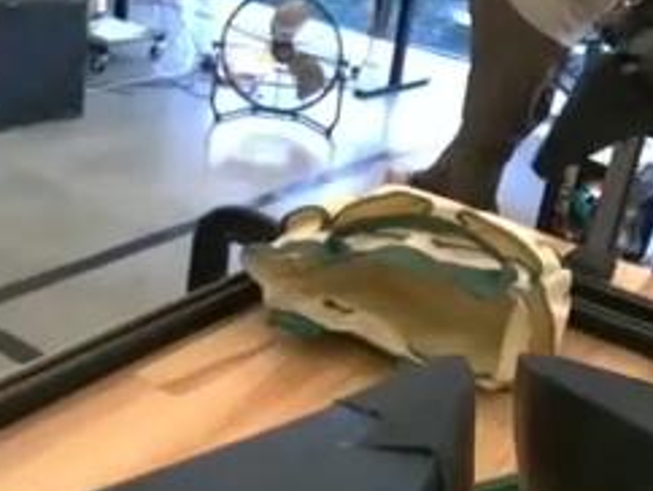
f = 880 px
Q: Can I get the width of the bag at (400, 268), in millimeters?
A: 112
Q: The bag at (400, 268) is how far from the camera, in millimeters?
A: 595
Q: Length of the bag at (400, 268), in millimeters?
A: 211
